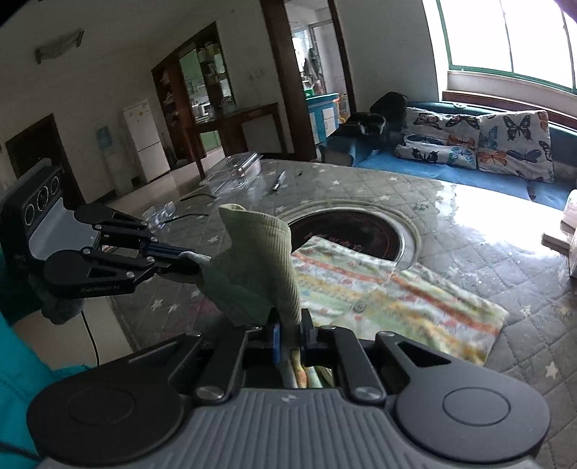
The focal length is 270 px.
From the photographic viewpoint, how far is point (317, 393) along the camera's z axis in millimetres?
56

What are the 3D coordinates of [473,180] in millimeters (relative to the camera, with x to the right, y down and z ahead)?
(1072, -404, 1247)

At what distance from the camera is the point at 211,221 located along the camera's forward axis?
2.085 ft

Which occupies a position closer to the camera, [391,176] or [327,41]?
[391,176]

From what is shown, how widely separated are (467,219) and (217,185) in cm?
65.0

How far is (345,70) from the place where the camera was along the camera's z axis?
77.44 inches

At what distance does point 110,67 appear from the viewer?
10.038 feet

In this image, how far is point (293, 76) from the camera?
2.452 m

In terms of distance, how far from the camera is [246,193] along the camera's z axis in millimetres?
740

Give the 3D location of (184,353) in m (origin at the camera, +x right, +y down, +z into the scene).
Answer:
(-0.031, 0.031, 0.072)

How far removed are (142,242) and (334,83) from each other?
15.020 feet

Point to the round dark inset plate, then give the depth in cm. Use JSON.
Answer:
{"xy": [353, 231], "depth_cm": 48.4}

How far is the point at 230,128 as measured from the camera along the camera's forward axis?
10.184 ft

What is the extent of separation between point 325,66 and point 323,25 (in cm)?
76.0

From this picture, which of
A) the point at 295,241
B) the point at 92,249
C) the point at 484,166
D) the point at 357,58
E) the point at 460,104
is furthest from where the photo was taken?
the point at 357,58

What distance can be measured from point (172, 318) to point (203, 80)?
13.045 feet

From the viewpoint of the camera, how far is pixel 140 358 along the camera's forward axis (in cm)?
6.5

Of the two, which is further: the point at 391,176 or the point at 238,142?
the point at 238,142

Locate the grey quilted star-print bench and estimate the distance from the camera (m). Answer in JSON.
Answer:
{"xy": [451, 231], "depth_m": 0.416}
